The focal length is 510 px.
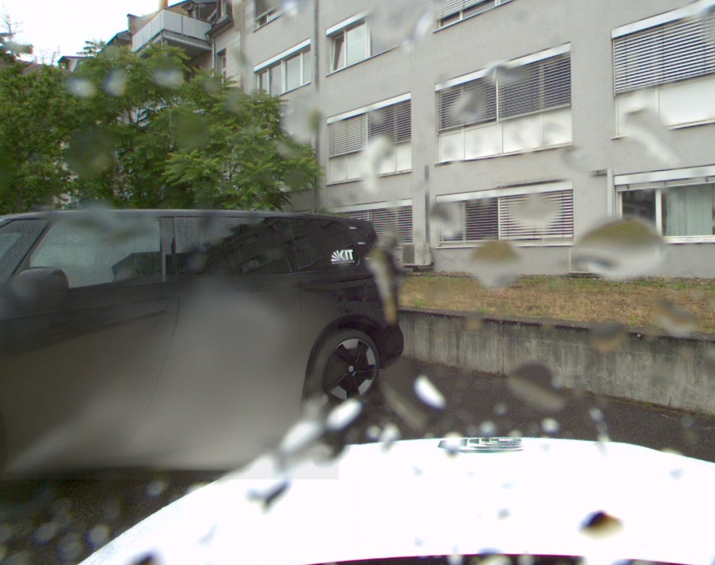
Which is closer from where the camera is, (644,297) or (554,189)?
(644,297)

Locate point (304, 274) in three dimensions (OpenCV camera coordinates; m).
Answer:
(-0.43, -0.08, 4.92)

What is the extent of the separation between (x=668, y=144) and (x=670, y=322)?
5.85m

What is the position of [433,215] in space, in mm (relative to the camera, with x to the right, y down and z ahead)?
(2157, -1850, 13991)

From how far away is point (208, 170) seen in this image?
1398cm

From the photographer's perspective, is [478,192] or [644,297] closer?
[644,297]

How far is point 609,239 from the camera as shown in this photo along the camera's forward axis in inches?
386

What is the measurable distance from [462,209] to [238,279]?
9.73 metres

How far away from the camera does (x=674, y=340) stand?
4.09 m

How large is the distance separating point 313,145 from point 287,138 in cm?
217

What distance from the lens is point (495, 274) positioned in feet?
39.5

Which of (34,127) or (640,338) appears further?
(34,127)

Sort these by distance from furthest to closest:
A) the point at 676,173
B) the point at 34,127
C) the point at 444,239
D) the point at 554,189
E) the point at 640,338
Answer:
1. the point at 34,127
2. the point at 444,239
3. the point at 554,189
4. the point at 676,173
5. the point at 640,338

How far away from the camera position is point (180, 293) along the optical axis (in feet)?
13.9

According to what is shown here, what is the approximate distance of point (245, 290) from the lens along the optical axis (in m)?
4.56

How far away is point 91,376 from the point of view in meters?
3.93

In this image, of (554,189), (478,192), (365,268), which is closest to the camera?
(365,268)

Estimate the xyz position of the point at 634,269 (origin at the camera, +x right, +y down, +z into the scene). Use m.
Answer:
(5.63, -0.24, 9.44)

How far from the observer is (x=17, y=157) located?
15009 millimetres

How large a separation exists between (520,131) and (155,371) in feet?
33.2

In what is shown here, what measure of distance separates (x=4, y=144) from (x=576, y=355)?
1484 centimetres

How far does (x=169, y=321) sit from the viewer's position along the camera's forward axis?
166 inches

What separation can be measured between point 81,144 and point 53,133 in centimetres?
159
